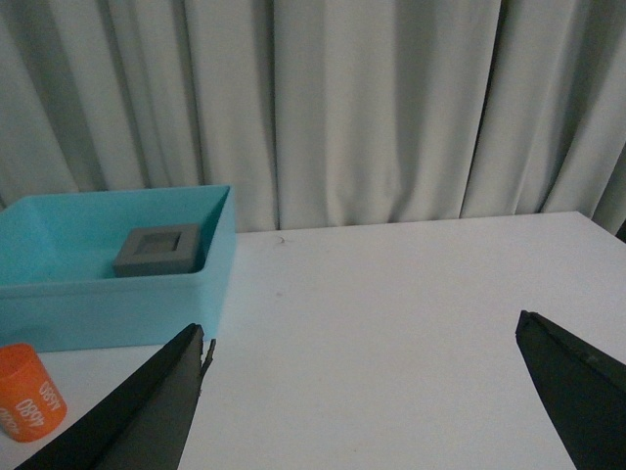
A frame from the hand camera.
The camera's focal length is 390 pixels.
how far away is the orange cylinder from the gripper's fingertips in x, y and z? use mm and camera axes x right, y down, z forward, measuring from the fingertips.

(-257, 128, 242)

